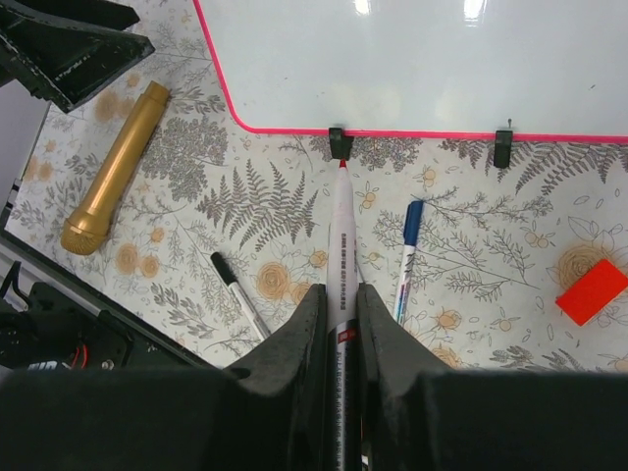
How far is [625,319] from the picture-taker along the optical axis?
1.010ft

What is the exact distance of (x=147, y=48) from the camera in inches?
13.93

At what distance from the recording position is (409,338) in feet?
0.306

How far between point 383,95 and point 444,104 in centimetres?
5.4

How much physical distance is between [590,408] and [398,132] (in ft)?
1.229

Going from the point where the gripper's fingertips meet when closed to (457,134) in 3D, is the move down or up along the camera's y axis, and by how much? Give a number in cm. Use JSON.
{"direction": "up", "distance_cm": 10.7}

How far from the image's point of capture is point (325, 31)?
35.6cm

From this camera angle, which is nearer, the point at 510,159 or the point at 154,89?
the point at 510,159

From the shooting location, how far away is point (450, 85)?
0.337 metres

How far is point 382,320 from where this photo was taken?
10.5 centimetres

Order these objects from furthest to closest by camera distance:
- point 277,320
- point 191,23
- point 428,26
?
point 191,23, point 277,320, point 428,26

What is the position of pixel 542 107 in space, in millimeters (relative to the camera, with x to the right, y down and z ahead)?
(176, -99, 314)

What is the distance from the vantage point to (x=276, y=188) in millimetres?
464

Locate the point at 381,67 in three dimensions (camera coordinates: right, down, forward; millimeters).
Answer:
(57, -141, 354)

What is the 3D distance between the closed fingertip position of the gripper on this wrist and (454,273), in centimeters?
25.0

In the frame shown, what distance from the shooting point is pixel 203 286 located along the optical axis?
490 mm

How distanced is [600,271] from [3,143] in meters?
0.842

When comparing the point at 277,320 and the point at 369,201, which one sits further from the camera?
the point at 277,320

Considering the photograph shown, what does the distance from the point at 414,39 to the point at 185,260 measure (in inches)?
13.43

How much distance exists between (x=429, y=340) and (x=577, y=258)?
0.463 ft

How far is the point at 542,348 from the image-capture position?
13.02 inches

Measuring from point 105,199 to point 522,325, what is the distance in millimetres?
491

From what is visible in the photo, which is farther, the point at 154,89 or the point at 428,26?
the point at 154,89

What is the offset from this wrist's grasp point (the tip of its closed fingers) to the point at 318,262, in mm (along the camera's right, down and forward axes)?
(-5, 7, 282)

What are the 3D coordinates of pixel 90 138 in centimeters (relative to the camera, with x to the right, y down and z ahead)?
(-30.8, -13.4, 60.9)

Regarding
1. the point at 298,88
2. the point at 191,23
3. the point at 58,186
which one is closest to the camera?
the point at 298,88

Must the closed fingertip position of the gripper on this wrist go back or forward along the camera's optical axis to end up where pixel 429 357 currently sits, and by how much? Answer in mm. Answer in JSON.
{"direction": "back", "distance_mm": 66}
